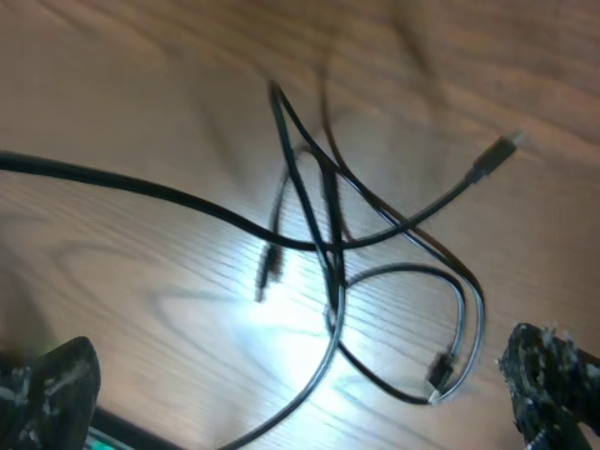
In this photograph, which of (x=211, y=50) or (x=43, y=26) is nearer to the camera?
(x=211, y=50)

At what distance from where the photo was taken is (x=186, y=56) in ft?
1.02

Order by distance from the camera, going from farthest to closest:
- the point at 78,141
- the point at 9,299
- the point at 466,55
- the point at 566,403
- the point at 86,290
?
the point at 9,299
the point at 86,290
the point at 78,141
the point at 466,55
the point at 566,403

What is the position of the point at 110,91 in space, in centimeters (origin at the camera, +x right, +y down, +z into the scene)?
(-16.0, -11.3, 33.7)

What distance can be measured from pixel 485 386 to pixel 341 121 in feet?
0.76

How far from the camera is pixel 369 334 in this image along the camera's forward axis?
0.33 metres

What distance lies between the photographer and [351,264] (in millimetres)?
322

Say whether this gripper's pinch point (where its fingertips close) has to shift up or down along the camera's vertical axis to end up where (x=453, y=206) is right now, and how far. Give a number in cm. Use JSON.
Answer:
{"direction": "up", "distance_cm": 4.7}

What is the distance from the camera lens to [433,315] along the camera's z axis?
1.033 feet

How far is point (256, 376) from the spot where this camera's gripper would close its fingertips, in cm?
30.2

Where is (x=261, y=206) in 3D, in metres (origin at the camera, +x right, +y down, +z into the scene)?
(-0.031, -0.015, 0.329)

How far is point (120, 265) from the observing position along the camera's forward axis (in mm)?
383

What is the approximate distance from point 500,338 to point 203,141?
0.903 feet

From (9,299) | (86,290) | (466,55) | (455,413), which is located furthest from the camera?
(9,299)

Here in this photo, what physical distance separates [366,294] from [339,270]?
29 mm

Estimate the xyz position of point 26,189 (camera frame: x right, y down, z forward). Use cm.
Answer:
(-26.8, -3.5, 38.9)

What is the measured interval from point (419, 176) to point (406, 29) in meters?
0.10

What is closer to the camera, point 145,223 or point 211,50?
point 211,50

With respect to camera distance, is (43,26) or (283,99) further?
(43,26)

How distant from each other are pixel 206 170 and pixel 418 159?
0.545 feet

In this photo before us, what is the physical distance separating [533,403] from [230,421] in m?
0.37

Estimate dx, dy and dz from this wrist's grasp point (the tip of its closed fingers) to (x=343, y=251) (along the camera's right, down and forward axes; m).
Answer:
(0.036, -0.013, 0.226)

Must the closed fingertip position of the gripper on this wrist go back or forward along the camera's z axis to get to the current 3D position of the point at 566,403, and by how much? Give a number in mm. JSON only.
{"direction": "back", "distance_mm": 17}

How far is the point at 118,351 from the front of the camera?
415 millimetres

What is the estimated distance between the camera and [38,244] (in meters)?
0.40

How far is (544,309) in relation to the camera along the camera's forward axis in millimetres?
292

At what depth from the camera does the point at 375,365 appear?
1.114ft
